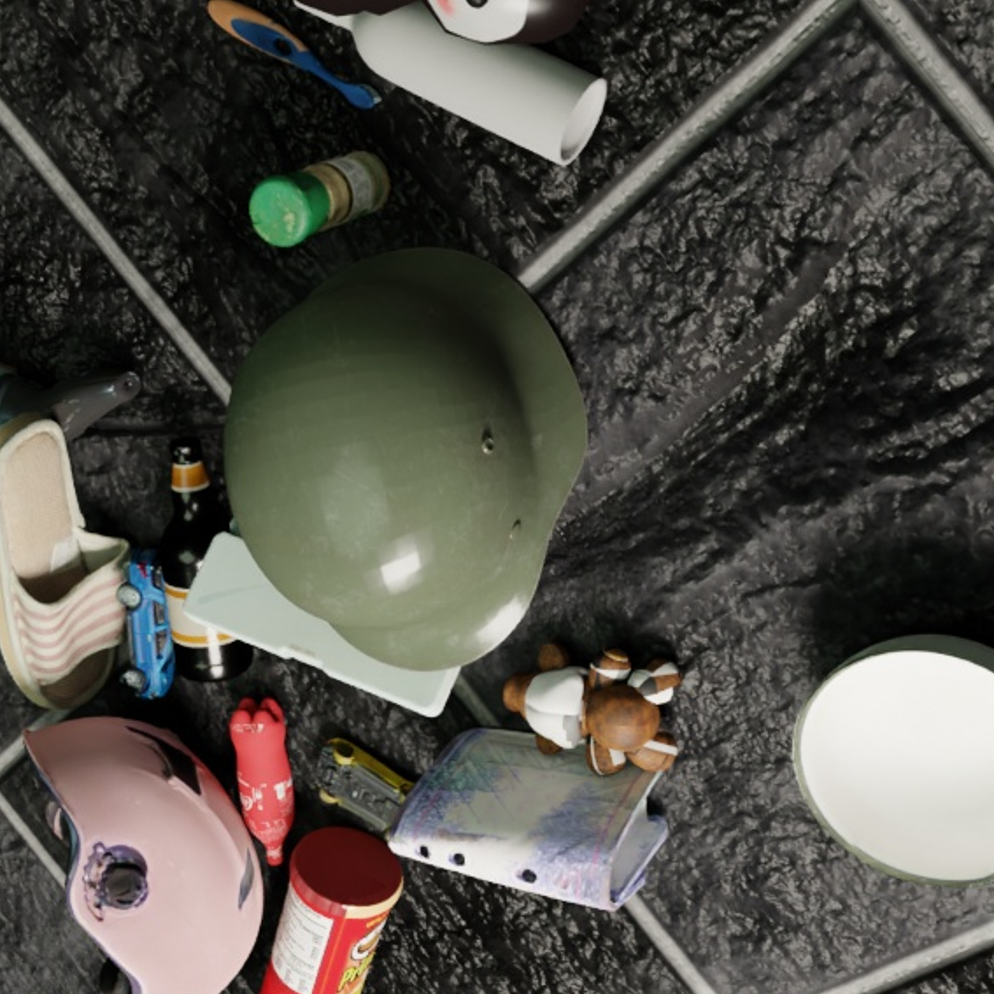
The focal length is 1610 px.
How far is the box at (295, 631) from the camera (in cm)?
108.2
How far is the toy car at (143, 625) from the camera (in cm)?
124.0
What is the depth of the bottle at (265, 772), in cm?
125.4
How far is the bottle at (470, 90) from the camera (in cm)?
94.1
